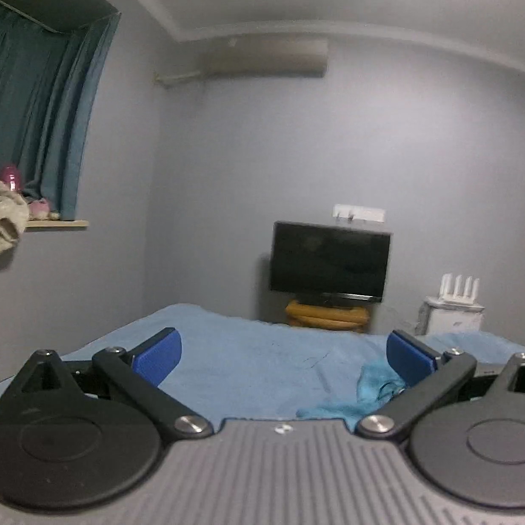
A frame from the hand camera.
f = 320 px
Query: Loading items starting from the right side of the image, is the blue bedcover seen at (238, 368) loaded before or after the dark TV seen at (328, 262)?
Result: after
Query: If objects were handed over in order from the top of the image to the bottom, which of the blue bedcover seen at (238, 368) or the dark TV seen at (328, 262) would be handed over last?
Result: the blue bedcover
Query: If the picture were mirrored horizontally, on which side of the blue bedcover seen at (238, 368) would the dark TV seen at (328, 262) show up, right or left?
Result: left
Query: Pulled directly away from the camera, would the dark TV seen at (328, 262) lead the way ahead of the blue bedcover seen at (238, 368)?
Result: yes
